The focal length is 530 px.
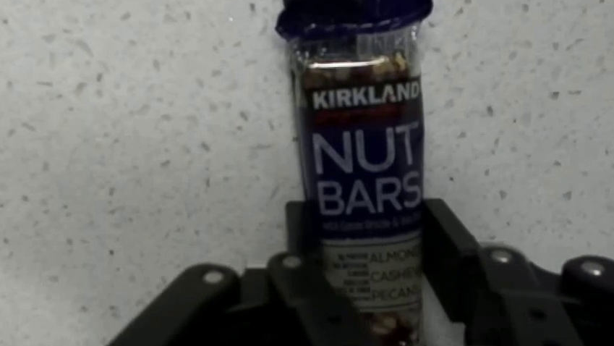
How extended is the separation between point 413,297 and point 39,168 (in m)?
0.123

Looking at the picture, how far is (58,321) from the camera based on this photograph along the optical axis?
0.175 m

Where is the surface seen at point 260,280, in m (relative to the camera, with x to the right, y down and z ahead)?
(-0.011, 0.026, 0.128)

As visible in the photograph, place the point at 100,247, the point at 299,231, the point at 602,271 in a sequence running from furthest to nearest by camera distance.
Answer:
the point at 100,247 → the point at 299,231 → the point at 602,271

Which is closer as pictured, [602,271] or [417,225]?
[602,271]

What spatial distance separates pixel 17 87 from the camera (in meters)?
0.156

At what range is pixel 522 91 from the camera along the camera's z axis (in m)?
0.167

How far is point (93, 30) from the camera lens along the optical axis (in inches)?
6.05

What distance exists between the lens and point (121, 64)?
157mm

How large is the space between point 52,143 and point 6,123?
0.049 ft

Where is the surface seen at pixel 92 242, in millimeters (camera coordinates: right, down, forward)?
(-71, 23, 169)

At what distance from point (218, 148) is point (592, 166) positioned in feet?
0.391

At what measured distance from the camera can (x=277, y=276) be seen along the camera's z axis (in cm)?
12.0

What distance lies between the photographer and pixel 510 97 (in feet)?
0.550

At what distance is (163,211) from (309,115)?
2.31 inches

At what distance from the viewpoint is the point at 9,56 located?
0.504 ft

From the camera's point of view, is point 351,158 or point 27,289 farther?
point 27,289

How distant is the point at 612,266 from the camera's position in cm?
12.4

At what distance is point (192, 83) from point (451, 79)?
0.260 ft

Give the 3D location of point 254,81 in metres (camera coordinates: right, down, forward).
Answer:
(-0.016, -0.028, 0.161)

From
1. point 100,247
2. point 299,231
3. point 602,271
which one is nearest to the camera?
point 602,271

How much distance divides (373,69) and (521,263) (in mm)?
62
